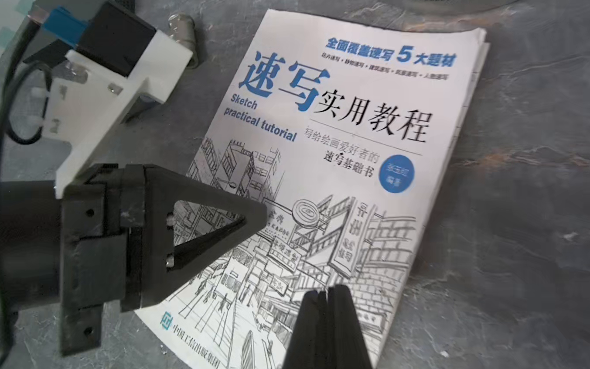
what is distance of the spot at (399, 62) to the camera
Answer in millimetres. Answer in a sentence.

It's about 207 mm away.

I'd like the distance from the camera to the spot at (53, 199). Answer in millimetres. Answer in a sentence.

I'd say 156 mm.

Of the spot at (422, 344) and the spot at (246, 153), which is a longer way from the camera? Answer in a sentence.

My answer is the spot at (246, 153).

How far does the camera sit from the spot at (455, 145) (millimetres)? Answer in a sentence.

The spot at (455, 145) sits about 188 mm away.

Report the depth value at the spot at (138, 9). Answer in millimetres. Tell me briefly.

About 368 mm.

